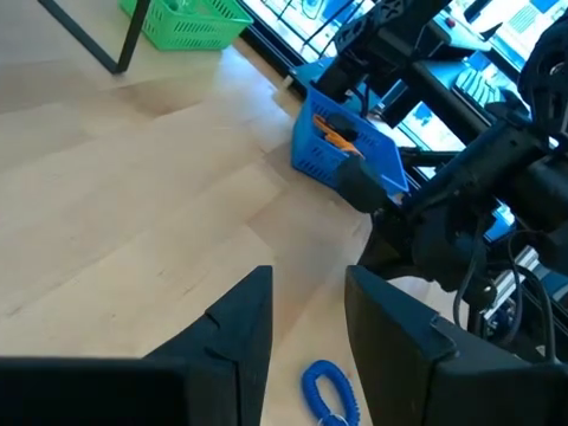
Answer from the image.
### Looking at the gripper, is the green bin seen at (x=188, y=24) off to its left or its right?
My answer: left.

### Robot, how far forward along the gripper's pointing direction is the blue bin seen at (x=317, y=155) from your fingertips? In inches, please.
13.7 inches more.

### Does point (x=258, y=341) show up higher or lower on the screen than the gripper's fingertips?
Point (x=258, y=341) is lower in the image.

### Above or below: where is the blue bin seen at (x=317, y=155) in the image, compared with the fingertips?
The blue bin seen at (x=317, y=155) appears above the fingertips in the image.

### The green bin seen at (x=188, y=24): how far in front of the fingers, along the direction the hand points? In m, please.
0.405 metres along the approach axis.

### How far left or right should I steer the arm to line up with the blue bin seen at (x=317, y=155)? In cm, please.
About 4.2 centimetres to the right.

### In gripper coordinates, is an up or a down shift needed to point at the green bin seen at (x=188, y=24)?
It's up in the gripper's frame.

